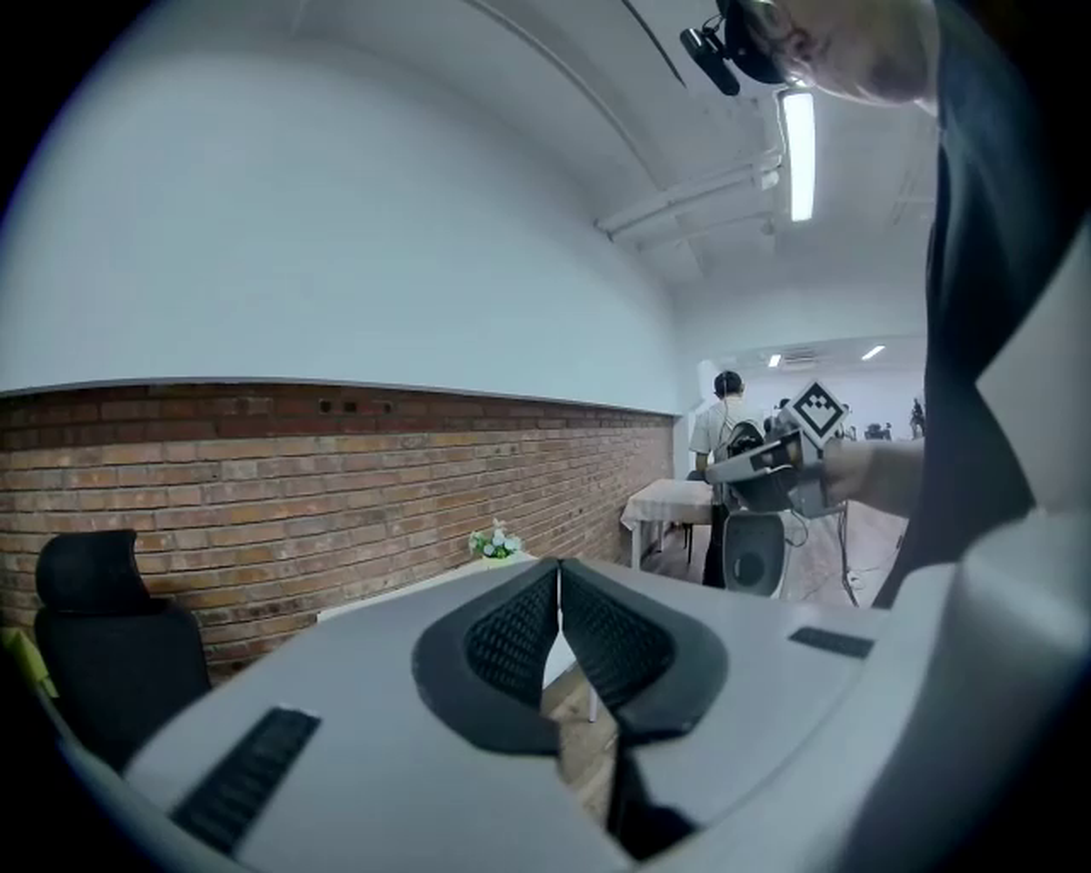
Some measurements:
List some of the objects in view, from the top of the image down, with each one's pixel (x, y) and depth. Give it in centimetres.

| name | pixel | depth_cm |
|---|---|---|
| table with white tablecloth | [663, 502] | 173.3 |
| white flower bouquet | [495, 543] | 83.2 |

